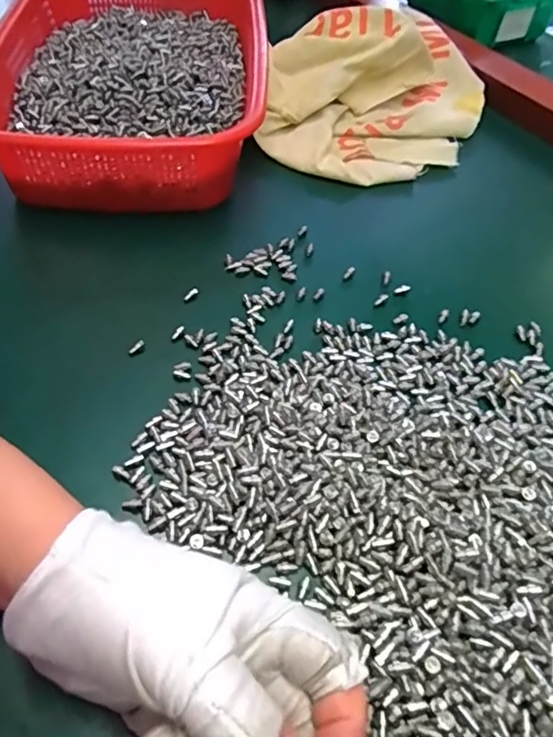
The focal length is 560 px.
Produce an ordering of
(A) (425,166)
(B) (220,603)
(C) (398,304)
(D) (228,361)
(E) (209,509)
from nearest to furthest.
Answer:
(B) (220,603) < (E) (209,509) < (D) (228,361) < (C) (398,304) < (A) (425,166)

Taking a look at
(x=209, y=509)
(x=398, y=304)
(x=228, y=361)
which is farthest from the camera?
(x=398, y=304)

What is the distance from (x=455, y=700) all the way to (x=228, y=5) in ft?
1.792

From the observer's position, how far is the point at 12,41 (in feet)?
1.350

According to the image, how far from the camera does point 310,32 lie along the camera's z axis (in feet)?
1.472

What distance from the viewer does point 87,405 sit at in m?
0.449

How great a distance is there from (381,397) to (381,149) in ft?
0.802

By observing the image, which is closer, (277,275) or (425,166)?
(277,275)

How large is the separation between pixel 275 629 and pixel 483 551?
0.105 metres

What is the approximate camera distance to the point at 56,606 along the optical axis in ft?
0.606

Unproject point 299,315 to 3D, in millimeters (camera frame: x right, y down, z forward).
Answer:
(14, -34, 352)

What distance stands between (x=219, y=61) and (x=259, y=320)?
0.250 metres

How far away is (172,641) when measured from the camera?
17.7 centimetres

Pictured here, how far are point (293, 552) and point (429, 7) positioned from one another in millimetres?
600

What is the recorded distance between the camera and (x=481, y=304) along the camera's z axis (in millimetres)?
363

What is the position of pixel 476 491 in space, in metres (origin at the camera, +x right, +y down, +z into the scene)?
(0.095, 0.058, 0.282)

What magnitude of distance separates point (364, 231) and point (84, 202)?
7.95 inches

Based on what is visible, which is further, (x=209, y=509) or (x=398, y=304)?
(x=398, y=304)

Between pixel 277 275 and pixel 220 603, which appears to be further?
pixel 277 275

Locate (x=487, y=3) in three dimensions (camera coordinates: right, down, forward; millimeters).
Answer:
(203, -353, 532)

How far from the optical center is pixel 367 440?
0.957 feet

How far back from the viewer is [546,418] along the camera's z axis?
0.316 metres

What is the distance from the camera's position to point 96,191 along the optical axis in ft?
1.221
